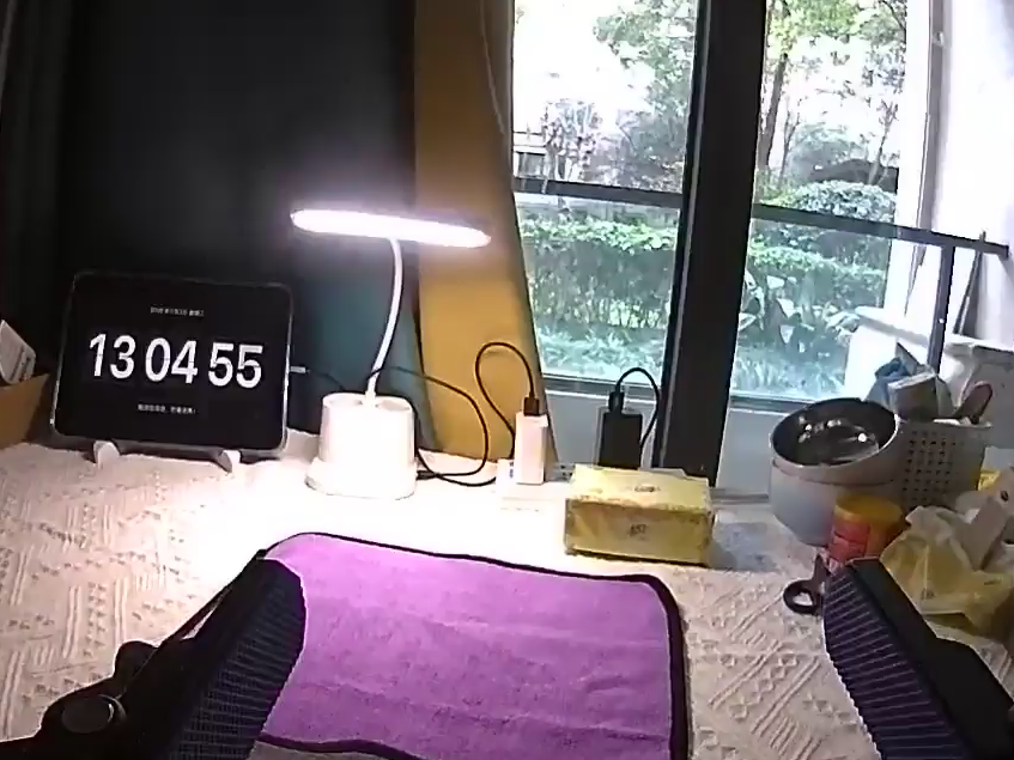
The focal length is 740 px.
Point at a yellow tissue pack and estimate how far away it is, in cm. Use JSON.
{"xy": [629, 514], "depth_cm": 58.0}
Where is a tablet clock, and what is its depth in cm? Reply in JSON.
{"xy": [163, 362], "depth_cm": 67.9}
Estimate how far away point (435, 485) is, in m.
0.72
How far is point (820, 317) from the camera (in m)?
2.65
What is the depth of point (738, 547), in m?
0.62
